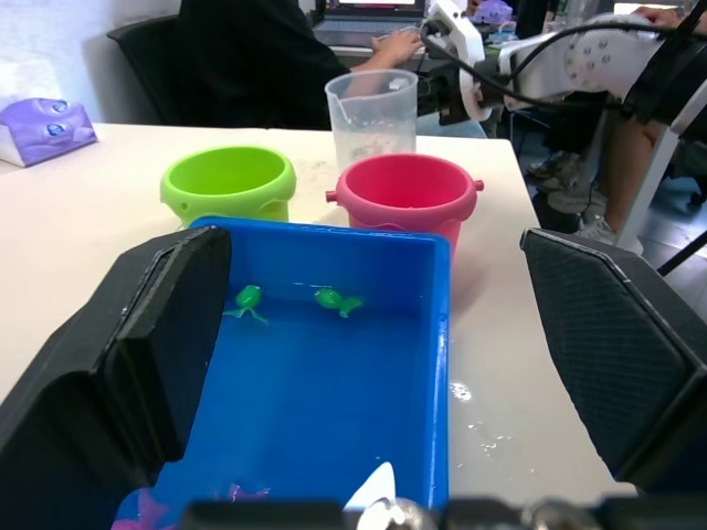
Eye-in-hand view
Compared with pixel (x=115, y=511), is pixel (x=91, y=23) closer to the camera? no
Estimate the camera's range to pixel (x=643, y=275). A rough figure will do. ~7 cm
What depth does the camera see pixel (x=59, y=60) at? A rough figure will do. ~79 cm
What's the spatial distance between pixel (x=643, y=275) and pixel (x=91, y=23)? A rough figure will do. ~108 cm
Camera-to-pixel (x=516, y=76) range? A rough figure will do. ~42 cm
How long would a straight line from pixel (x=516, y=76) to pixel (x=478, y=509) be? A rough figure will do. ~45 cm
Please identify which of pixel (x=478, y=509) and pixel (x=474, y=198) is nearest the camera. pixel (x=478, y=509)
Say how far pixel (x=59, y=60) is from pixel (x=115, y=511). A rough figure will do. ~98 cm
